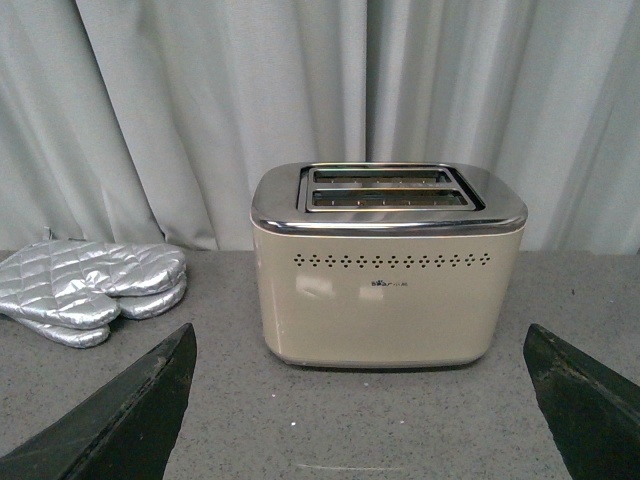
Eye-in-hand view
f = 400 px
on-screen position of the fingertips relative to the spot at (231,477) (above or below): above
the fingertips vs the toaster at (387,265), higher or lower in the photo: lower
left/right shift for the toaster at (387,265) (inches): right by 1.9
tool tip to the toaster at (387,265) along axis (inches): 8.2
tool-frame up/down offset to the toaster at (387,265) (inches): down by 4.5
